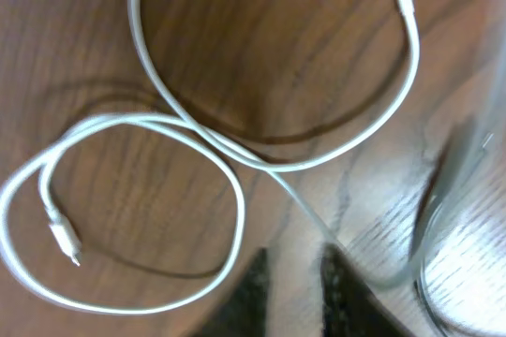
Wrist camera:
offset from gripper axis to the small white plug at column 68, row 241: left: 115 millimetres / down: 29 millimetres
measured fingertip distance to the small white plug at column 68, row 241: 130 millimetres
